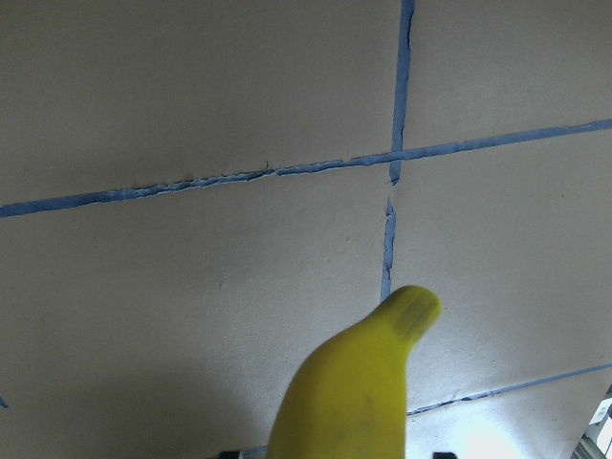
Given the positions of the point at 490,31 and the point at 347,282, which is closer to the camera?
the point at 490,31

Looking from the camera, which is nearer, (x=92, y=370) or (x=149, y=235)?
(x=149, y=235)

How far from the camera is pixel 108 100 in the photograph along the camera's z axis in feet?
0.994

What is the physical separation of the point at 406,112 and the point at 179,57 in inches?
7.04

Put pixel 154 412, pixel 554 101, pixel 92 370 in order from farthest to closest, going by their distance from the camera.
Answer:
1. pixel 154 412
2. pixel 92 370
3. pixel 554 101

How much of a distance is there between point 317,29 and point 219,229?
0.177 m

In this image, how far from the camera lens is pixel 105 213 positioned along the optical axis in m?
0.348

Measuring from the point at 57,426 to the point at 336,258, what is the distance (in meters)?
0.345

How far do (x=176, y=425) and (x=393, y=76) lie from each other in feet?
1.438

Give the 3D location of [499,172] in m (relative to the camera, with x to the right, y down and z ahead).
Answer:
(0.181, -0.056, 0.416)

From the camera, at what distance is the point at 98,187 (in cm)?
33.5

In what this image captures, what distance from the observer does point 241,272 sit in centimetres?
41.1

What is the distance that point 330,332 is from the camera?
0.484m

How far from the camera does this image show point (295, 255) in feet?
1.360

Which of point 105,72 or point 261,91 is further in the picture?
point 261,91

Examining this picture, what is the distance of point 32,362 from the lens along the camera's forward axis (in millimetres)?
412

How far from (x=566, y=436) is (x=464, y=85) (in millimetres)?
714

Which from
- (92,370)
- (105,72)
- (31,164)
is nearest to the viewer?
(105,72)

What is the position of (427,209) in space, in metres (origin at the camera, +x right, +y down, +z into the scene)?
(0.115, -0.021, 0.421)

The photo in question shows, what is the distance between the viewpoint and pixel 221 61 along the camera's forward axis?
0.306m

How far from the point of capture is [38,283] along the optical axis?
0.368 m

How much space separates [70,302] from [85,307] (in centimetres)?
1.3

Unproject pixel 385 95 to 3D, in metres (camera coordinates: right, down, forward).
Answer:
(0.062, -0.107, 0.348)
